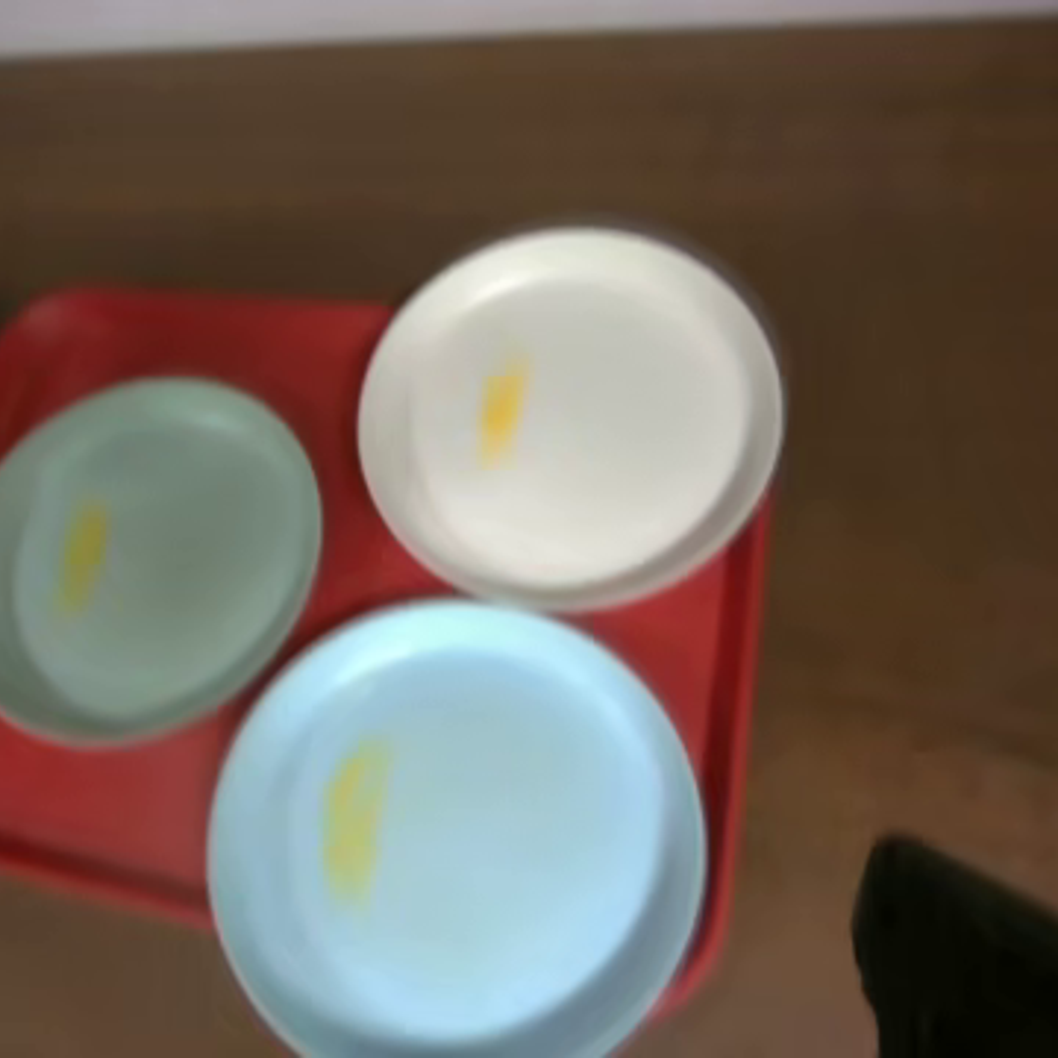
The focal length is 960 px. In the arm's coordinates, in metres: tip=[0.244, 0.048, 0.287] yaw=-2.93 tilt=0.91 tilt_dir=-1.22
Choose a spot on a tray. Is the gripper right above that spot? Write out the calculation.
Tray: at (83, 818)
Where the gripper would land: (539, 974)
Gap right in the image ≈ -0.192 m
Gap up in the image ≈ 0.062 m
Image right, in the arm's axes = (cos(yaw), sin(yaw)) = (cos(-2.93), sin(-2.93)) = (-0.978, -0.210)
Image up, in the arm's axes = (-sin(yaw), cos(yaw)) = (0.210, -0.978)
Move = gap right × image right + gap up × image up = -0.192 × (-0.978, -0.210) + 0.062 × (0.210, -0.978) = (0.201, -0.020) m
Goal = tip + move = (0.244, 0.048) + (0.201, -0.020) = (0.445, 0.028) m
Distance to move = √(0.201² + (-0.020)²) = 0.202 m
Lined up (within 0.02 m)? 0.202 ≥ 0.02, so no
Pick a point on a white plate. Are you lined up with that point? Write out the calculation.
White plate: at (571, 398)
Where the gripper would land: (539, 974)
Gap right in the image ≈ 0.030 m
Gap up in the image ≈ 0.246 m
Image right, in the arm's axes = (cos(yaw), sin(yaw)) = (cos(-2.93), sin(-2.93)) = (-0.978, -0.210)
Image up, in the arm's axes = (-sin(yaw), cos(yaw)) = (0.210, -0.978)
Move = gap right × image right + gap up × image up = 0.030 × (-0.978, -0.210) + 0.246 × (0.210, -0.978) = (0.022, -0.247) m
Goal = tip + move = (0.244, 0.048) + (0.022, -0.247) = (0.266, -0.199) m
Distance to move = √(0.022² + (-0.247)²) = 0.248 m
Lined up (within 0.02 m)? 0.248 ≥ 0.02, so no
